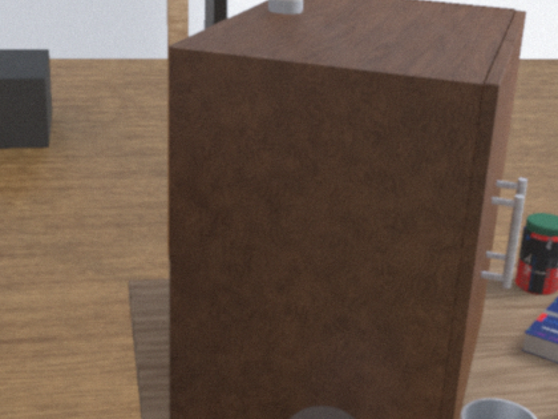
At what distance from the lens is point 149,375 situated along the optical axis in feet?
3.881

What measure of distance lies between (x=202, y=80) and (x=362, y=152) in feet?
0.567

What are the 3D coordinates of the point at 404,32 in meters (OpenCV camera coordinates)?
(0.142, -0.199, 1.025)

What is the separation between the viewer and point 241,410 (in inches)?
40.56

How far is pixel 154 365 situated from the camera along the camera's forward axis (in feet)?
3.959

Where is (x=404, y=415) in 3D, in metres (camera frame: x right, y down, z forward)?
(0.134, 0.219, 0.968)

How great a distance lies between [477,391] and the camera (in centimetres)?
117.9

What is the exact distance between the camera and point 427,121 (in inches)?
33.36

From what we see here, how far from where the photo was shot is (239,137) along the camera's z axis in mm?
911

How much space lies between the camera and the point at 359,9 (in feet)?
3.760

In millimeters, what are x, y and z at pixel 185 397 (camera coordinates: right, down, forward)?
(-107, 214, 1048)

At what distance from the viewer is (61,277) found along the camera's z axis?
9.482 feet

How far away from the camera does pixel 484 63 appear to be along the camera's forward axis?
0.901m
